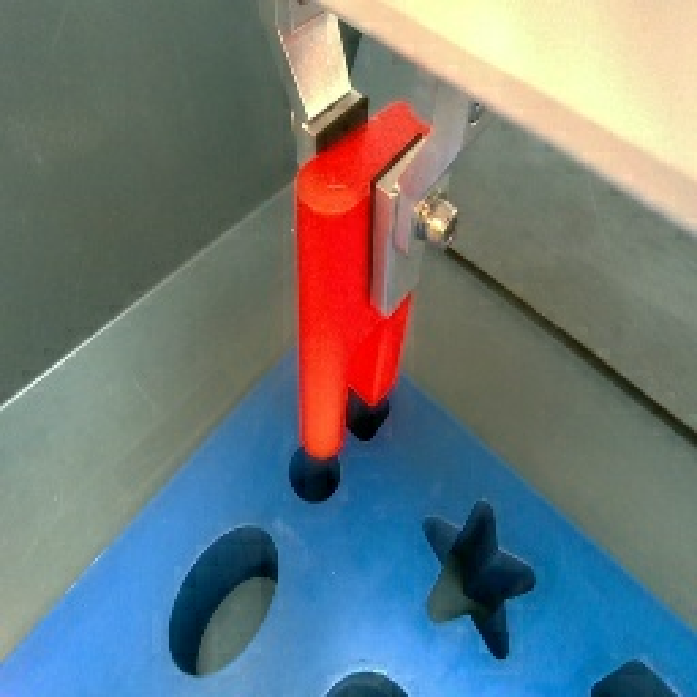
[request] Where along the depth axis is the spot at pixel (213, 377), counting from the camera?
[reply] About 26.6 centimetres.
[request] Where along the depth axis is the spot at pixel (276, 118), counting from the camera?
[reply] About 33.2 centimetres.
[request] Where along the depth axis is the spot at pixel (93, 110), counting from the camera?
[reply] About 24.0 centimetres.
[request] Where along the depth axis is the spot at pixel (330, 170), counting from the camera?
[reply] About 12.1 centimetres.
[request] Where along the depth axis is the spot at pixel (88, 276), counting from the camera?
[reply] About 26.4 centimetres.
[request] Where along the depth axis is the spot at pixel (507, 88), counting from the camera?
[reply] About 6.9 centimetres.
